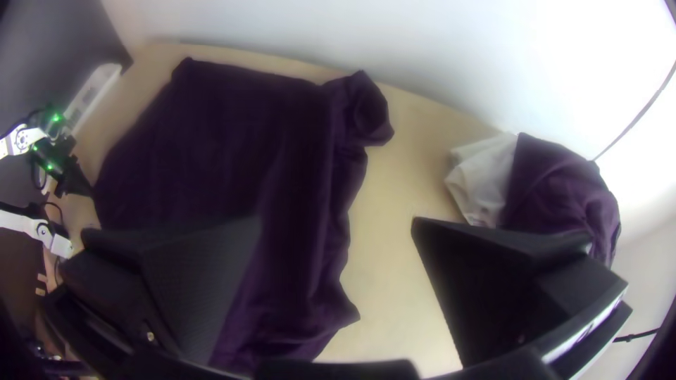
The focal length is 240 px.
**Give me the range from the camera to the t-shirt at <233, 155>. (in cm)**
38 centimeters.

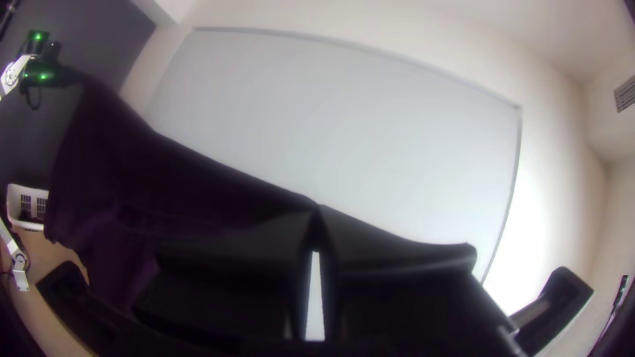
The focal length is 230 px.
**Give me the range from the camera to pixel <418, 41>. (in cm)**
82 centimeters.

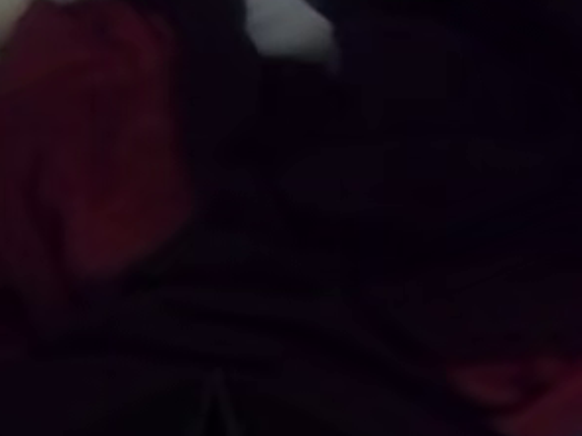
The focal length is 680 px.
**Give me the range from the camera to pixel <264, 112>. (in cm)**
22 centimeters.

